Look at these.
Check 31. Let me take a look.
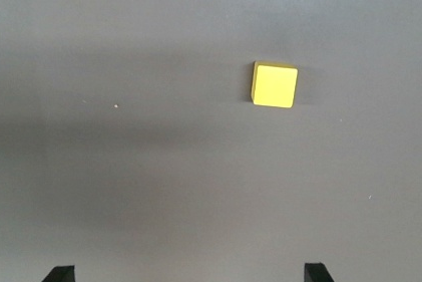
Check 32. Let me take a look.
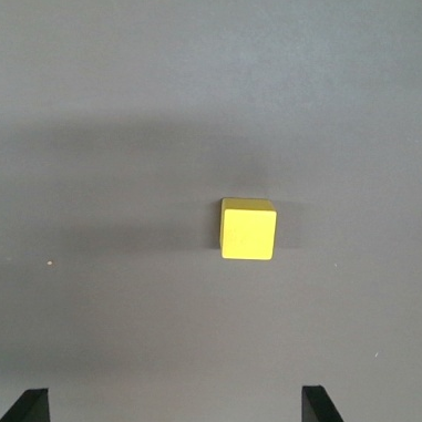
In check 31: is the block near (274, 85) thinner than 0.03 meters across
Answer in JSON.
{"estimate": false}
